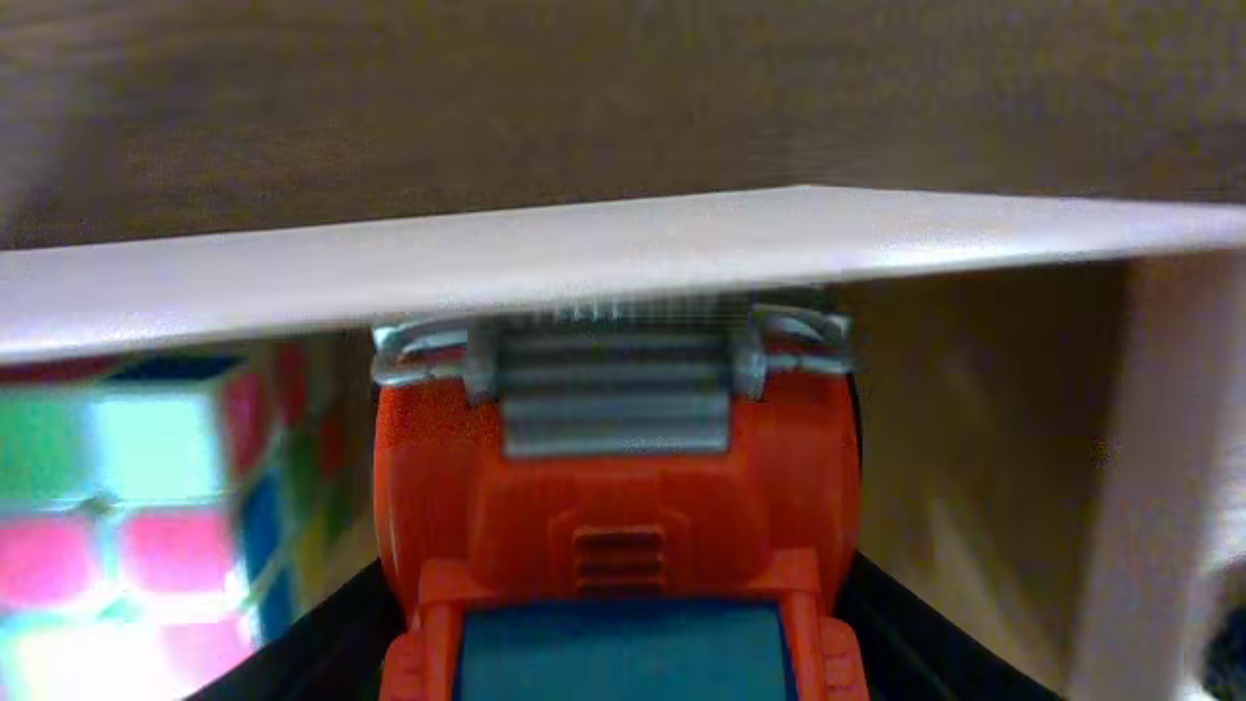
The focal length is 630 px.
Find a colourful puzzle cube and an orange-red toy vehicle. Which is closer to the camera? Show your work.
Colourful puzzle cube: pixel (137, 487), depth ≈ 9.2 cm
Orange-red toy vehicle: pixel (614, 487), depth ≈ 6.8 cm
Comparison: 6.8 < 9.2
Answer: orange-red toy vehicle
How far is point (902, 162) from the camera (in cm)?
15.5
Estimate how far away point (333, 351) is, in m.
0.14
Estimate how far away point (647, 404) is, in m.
0.07
